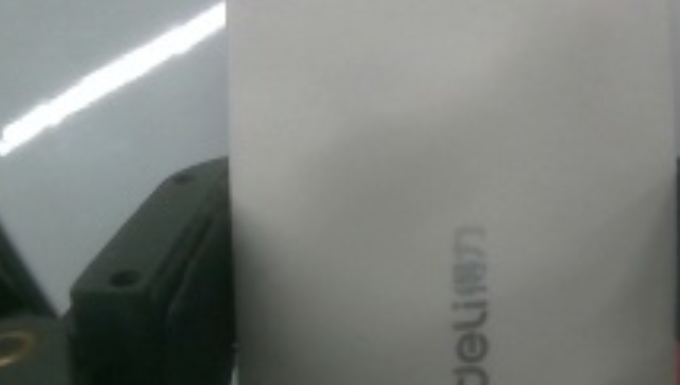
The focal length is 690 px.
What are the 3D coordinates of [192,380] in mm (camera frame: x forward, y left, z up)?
(78, 16, -21)

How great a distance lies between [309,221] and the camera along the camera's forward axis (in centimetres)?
8.7

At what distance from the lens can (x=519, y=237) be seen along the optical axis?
0.088 metres

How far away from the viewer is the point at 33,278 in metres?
0.122

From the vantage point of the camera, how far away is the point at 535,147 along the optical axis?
0.088m

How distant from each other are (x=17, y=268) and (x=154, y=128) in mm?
33

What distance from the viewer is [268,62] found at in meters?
0.088

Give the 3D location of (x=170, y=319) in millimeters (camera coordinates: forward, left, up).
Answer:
(73, 17, -13)

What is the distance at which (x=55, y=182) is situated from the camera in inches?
4.70

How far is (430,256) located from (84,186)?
6.4cm

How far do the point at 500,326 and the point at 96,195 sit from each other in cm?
7.1

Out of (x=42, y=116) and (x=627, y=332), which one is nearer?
(x=627, y=332)

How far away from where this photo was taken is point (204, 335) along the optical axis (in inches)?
3.22

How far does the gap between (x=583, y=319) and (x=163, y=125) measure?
75 mm

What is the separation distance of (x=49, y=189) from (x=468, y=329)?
0.245ft

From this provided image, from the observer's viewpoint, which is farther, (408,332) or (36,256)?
(36,256)

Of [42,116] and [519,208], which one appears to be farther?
[42,116]

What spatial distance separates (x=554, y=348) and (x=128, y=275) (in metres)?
0.053

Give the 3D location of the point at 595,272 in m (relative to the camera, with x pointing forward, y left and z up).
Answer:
(0.089, -0.034, -0.010)

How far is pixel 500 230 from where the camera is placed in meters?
0.088

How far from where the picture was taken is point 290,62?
0.088 m
